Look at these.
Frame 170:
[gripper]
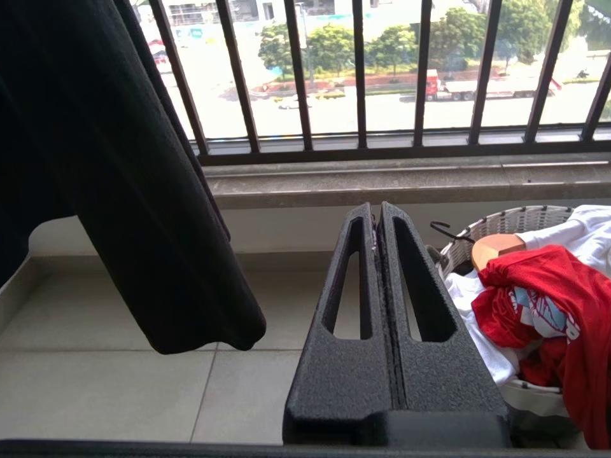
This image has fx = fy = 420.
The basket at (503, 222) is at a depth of 0.737 m.
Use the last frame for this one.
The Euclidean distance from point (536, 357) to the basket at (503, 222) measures 0.282 m.
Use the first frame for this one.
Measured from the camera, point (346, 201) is 0.948 m away.
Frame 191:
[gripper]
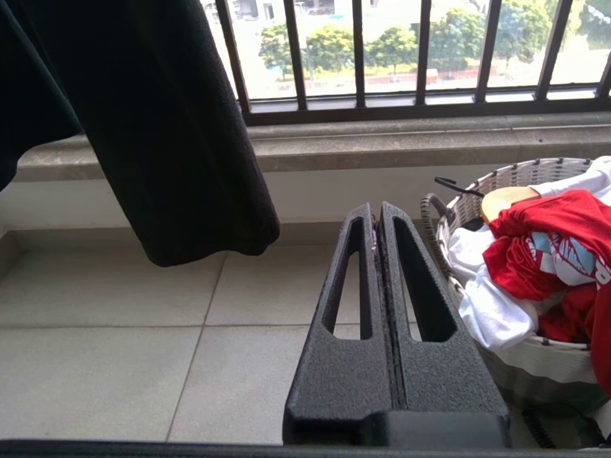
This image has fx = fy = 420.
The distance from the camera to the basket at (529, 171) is 0.668 m.
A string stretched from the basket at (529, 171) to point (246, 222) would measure 0.561 m.
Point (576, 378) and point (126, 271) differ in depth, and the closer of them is point (576, 378).
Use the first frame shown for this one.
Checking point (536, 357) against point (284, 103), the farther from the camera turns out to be point (284, 103).
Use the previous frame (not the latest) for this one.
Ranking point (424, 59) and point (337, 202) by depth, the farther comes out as point (337, 202).
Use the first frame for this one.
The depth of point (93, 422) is 0.910 m.
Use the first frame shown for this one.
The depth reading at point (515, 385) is 0.513 m.
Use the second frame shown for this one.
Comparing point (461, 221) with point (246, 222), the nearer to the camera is point (246, 222).
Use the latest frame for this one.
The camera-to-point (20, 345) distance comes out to 0.959 m.
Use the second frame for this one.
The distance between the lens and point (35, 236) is 1.148 m.
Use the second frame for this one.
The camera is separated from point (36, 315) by 1.017 m.
